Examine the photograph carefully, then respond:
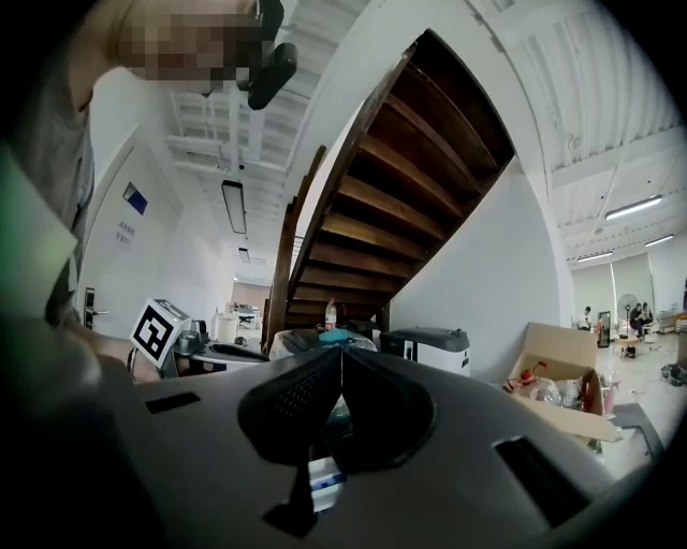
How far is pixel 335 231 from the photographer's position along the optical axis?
1.110 meters

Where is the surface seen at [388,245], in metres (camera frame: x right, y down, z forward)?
(0.372, -0.200, 1.334)

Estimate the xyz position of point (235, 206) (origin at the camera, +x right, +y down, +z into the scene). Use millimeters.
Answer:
(-1238, -714, 1592)

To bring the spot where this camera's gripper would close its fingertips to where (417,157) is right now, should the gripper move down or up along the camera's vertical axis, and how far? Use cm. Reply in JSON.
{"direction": "up", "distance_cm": 79.4}

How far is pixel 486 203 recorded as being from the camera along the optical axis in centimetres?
109.5

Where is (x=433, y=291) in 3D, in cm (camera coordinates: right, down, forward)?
(91.5, 23.1, 153.7)

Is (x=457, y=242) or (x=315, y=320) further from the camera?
(x=315, y=320)

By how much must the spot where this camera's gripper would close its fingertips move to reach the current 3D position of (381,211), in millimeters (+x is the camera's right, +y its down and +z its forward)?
(269, -450, 974)

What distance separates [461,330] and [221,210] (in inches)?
135.34

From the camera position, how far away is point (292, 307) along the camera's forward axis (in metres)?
1.771

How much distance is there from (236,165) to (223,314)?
396.5 cm

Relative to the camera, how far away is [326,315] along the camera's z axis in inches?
37.12

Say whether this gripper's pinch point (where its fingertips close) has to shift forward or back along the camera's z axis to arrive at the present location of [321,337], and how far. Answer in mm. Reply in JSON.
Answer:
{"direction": "forward", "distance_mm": 726}

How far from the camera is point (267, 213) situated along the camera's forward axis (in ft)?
7.859

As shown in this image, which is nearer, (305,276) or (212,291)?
(305,276)

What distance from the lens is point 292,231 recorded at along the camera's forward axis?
1.620 m

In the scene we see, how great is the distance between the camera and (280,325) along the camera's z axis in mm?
1500

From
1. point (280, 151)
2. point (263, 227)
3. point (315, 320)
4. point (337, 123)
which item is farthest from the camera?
point (263, 227)

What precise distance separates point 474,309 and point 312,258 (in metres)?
1.434

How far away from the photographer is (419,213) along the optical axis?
1252 millimetres

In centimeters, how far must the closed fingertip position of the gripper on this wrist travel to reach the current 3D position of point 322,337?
79.9

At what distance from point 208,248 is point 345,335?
3083 millimetres

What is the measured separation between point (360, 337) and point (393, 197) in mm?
986

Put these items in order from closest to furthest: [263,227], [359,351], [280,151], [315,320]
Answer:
[359,351], [280,151], [315,320], [263,227]

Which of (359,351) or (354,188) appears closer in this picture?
(359,351)

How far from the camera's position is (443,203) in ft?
3.668

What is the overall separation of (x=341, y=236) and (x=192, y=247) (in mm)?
2234
